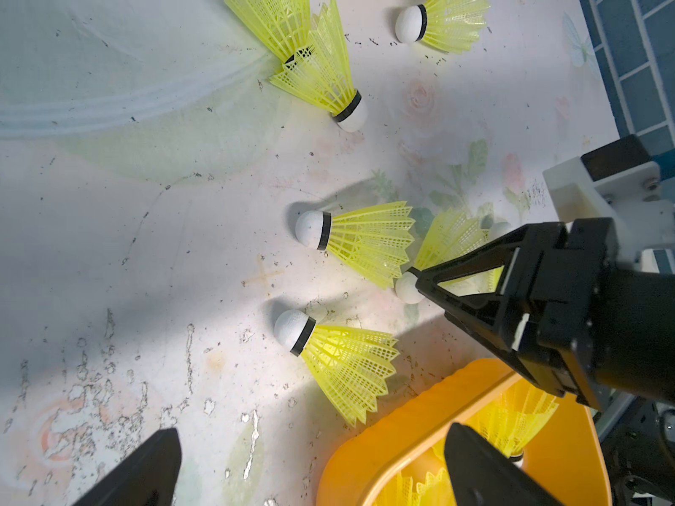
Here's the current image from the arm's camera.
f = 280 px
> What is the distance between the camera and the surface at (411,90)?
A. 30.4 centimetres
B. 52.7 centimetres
A. 30.4 centimetres
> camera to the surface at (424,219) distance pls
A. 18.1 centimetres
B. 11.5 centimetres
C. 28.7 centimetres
C. 28.7 centimetres
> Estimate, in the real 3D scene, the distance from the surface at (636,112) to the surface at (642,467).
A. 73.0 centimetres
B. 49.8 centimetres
B. 49.8 centimetres
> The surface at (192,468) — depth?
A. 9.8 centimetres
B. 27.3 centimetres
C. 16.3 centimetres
C. 16.3 centimetres
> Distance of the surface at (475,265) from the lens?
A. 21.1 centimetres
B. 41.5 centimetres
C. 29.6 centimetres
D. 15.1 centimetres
A. 21.1 centimetres
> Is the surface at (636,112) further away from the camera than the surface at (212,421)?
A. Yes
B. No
A. Yes
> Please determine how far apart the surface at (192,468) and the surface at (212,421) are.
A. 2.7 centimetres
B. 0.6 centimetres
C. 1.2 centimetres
A. 2.7 centimetres
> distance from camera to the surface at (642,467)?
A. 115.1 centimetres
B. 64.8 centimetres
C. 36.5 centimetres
C. 36.5 centimetres
